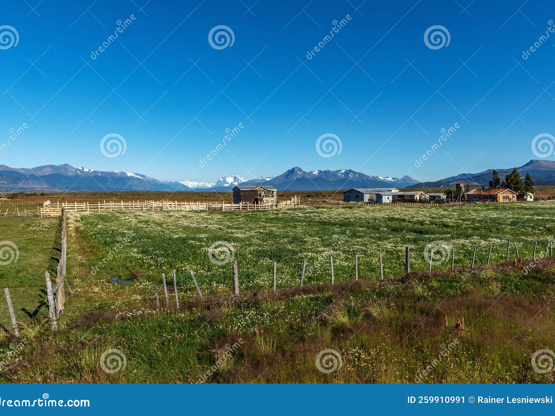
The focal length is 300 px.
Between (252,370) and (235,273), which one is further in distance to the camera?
(235,273)

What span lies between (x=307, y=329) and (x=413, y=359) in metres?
2.87

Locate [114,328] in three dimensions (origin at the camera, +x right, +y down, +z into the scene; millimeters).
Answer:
(-5297, 3919, 9647)

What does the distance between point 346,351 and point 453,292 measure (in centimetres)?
623

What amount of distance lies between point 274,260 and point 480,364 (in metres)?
16.8

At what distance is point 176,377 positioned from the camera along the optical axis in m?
6.82

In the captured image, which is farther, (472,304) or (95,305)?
(95,305)

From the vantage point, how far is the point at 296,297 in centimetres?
1210

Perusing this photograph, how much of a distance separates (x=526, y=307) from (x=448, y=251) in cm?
1664

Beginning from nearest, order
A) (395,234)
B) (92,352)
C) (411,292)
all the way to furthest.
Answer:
(92,352), (411,292), (395,234)

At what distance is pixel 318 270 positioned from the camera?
19720 mm

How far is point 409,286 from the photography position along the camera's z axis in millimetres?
11957

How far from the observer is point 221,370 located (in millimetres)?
6750

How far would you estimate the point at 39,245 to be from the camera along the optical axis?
2974 centimetres

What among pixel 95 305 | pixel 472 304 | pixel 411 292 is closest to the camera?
pixel 472 304

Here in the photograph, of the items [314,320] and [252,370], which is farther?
[314,320]

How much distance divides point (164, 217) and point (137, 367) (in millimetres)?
56134

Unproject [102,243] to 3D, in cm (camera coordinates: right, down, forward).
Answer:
(-1740, 351, 2955)

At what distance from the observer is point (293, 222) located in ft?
165

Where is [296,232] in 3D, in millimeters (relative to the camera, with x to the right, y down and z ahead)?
(2487, 3207, 38547)

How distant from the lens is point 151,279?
1908cm

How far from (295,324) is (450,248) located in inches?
874

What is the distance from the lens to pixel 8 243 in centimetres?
2967
